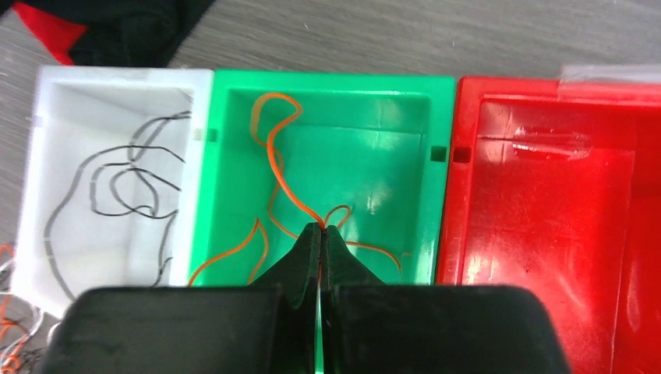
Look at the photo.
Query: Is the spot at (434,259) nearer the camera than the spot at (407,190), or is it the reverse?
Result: the spot at (434,259)
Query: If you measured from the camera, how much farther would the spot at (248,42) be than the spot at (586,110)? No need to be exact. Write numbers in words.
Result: one hundred thirteen millimetres
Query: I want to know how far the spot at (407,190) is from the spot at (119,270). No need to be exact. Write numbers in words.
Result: two hundred thirty-seven millimetres
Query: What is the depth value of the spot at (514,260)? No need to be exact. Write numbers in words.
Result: two hundred six millimetres
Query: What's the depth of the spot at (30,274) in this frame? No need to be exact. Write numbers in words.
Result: two hundred eight millimetres
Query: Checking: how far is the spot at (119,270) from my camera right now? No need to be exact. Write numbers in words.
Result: two hundred seventy-three millimetres
